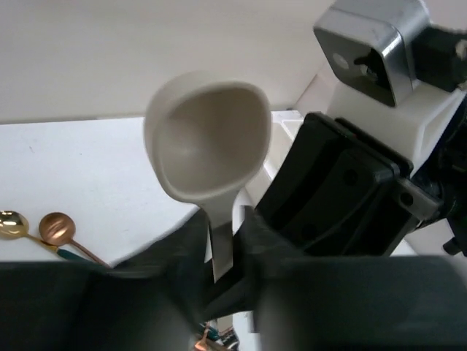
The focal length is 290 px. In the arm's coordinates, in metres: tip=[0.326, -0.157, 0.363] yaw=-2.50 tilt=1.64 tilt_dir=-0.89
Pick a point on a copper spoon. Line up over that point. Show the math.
Copper spoon: at (57, 228)
Where the gripper would land: (224, 210)
Offset right in the picture ≈ -0.148 m
Offset up in the picture ≈ 0.149 m, after correcting for the viewing angle (in raw pixels, the point is below the landing spot)
Picture right, in the arm's axes = (cos(yaw), sin(yaw)) = (cos(-2.50), sin(-2.50)) = (-0.801, -0.598)
Picture up, in the arm's axes = (-sin(yaw), cos(yaw)) = (0.598, -0.801)
Move = offset right × picture right + offset up × picture up = -0.148 × (-0.801, -0.598) + 0.149 × (0.598, -0.801) = (0.208, -0.031) m
New position = tip + move = (0.326, -0.157) + (0.208, -0.031) = (0.534, -0.188) m
Distance to move = √(0.208² + (-0.031)²) = 0.210 m
Already lined up (within 0.02 m)? 0.210 ≥ 0.02, so no
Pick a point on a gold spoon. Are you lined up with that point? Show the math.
Gold spoon: at (13, 223)
Where the gripper would land: (224, 210)
Offset right in the picture ≈ -0.204 m
Offset up in the picture ≈ 0.143 m, after correcting for the viewing angle (in raw pixels, the point is below the landing spot)
Picture right, in the arm's axes = (cos(yaw), sin(yaw)) = (cos(-2.50), sin(-2.50)) = (-0.801, -0.598)
Picture up, in the arm's axes = (-sin(yaw), cos(yaw)) = (0.598, -0.801)
Move = offset right × picture right + offset up × picture up = -0.204 × (-0.801, -0.598) + 0.143 × (0.598, -0.801) = (0.249, 0.007) m
New position = tip + move = (0.326, -0.157) + (0.249, 0.007) = (0.575, -0.150) m
Distance to move = √(0.249² + 0.007²) = 0.249 m
Lined up (within 0.02 m)? 0.249 ≥ 0.02, so no
